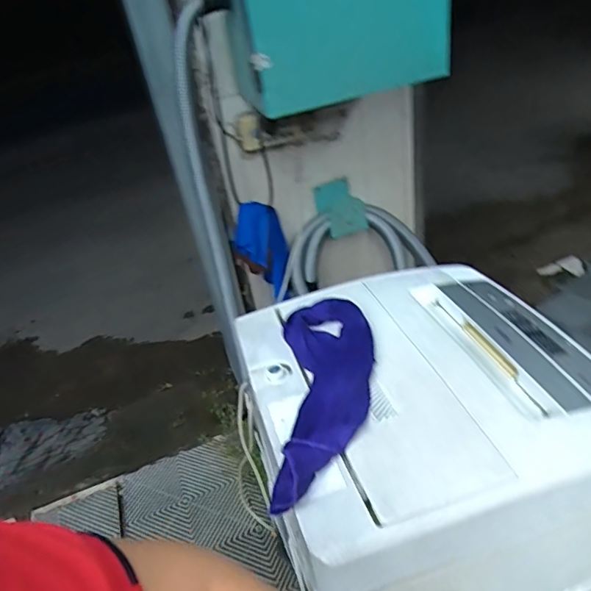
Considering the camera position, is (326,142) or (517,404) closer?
(517,404)

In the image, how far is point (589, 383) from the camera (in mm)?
701

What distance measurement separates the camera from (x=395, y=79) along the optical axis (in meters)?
1.039

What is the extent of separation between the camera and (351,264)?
130.5 centimetres

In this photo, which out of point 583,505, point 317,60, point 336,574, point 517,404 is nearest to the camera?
point 336,574

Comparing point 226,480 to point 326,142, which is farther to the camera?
point 226,480

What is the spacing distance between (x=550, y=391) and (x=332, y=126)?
0.809 metres

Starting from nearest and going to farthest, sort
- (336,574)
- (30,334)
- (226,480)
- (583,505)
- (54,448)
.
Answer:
1. (336,574)
2. (583,505)
3. (226,480)
4. (54,448)
5. (30,334)

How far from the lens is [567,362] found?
2.405ft

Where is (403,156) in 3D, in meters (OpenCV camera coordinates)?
(0.282, -0.363, 1.299)

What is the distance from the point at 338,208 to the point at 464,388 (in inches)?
26.57

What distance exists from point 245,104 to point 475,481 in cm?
90.6

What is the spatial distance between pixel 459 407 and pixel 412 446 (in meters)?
0.091

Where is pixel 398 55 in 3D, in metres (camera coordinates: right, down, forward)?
(0.207, -0.481, 0.999)

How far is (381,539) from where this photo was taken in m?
0.531

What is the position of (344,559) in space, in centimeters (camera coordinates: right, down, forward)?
(5.2, 27.9, 52.7)

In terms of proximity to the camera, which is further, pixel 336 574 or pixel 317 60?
pixel 317 60

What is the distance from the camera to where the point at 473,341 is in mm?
789

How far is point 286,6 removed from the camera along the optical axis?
2.803ft

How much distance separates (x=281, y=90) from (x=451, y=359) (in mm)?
568

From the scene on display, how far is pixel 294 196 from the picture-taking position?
48.25 inches

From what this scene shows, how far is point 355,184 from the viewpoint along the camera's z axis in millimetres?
1302

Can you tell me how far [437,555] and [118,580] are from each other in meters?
0.432
